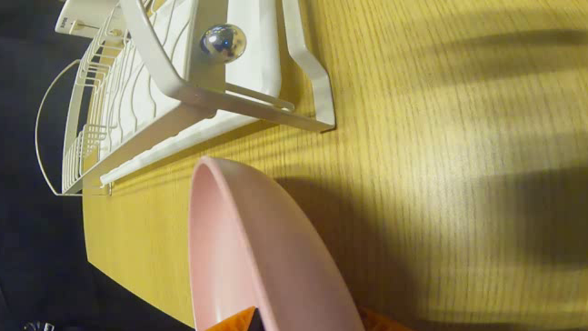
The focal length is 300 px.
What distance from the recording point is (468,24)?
11.4 centimetres

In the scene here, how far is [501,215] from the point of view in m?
0.102

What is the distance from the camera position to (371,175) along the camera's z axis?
5.83 inches

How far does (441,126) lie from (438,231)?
55mm

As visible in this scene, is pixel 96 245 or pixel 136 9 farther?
pixel 96 245

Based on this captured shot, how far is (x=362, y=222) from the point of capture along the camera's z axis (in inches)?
5.85

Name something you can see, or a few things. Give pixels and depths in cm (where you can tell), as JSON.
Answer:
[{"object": "dish rack", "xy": [186, 55]}, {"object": "wooden table", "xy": [485, 128], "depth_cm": 11.0}]

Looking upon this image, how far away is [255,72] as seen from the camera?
0.202 m

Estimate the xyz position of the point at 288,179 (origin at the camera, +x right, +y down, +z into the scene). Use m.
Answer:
(-0.003, 0.010, 0.184)

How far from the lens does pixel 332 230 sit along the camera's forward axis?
0.160 m

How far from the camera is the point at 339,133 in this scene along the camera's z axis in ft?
0.534

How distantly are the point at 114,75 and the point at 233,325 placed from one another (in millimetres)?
485

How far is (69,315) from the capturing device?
0.667 m

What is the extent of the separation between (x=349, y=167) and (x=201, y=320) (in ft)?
0.575

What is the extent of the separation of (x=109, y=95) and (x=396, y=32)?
0.446 m

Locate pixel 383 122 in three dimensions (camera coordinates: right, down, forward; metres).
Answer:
(0.045, -0.026, 0.146)

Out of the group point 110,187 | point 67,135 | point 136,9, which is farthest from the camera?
point 110,187

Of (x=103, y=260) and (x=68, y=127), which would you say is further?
(x=103, y=260)
